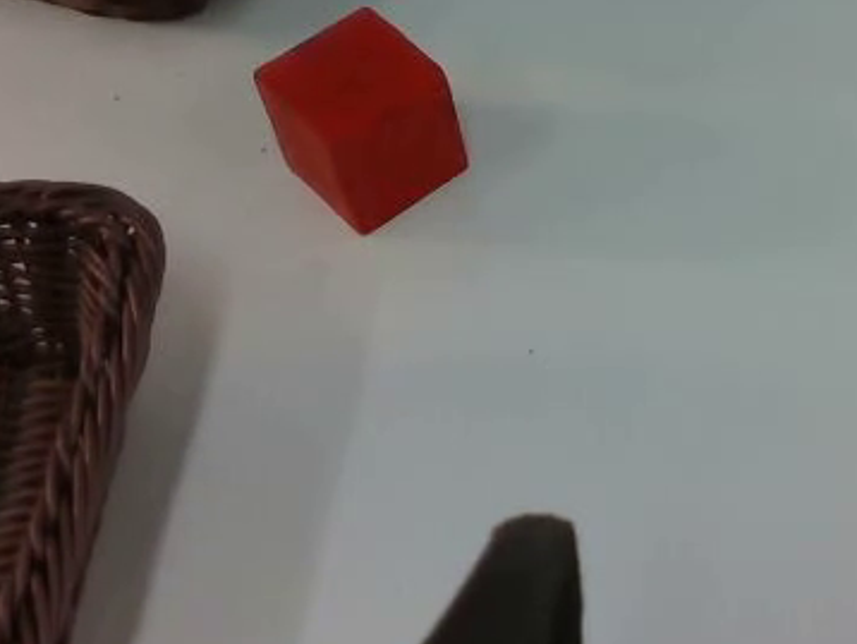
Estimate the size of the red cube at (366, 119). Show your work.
Physical span ≈ 6.7 cm
Endpoints: (317, 35), (415, 202)
Apparent span = √((415 − 317)² + (202 − 35)²) = 194 px
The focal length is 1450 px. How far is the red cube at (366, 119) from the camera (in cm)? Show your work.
Distance = focal length × physical span ÷ apparent span = 1450 × 6.7 ÷ 194 = 50.1 cm
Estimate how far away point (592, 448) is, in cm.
44.7
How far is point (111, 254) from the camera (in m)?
0.42
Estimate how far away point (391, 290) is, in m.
0.49
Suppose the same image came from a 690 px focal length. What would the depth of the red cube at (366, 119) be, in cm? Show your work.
Distance = focal length × physical span ÷ apparent span = 690 × 6.7 ÷ 194 = 23.8 cm
